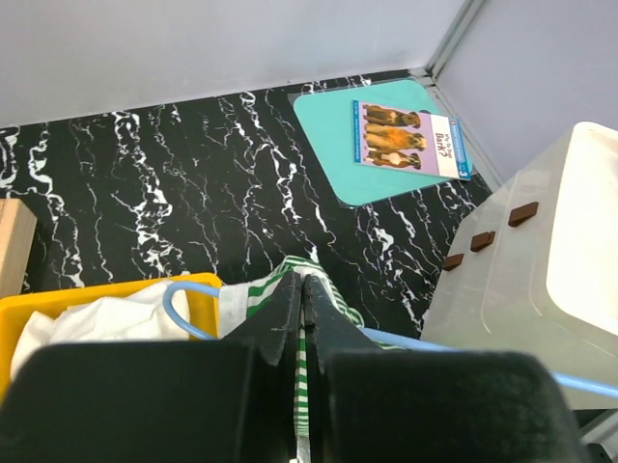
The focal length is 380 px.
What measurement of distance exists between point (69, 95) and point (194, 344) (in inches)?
26.59

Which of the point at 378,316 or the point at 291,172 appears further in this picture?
the point at 291,172

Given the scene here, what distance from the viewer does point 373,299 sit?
0.570 meters

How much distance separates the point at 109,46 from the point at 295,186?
1.105 feet

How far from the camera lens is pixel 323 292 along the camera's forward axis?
128mm

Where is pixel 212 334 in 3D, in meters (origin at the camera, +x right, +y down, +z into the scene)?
(-0.124, 0.127, 0.479)

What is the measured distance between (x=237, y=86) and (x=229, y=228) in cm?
29.0

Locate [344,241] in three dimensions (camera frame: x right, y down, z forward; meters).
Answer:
(0.054, 0.010, 0.604)

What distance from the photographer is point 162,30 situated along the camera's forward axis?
1.772 feet

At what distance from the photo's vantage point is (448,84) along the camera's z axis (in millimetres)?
860

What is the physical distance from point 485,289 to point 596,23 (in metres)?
0.474

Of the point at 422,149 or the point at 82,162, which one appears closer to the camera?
the point at 82,162

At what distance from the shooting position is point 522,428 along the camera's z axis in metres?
0.030

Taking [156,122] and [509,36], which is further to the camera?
[509,36]

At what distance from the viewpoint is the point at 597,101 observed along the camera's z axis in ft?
1.973

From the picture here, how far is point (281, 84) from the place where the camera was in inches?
28.70

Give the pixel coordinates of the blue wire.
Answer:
(167, 300)

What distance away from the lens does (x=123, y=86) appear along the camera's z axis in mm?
593
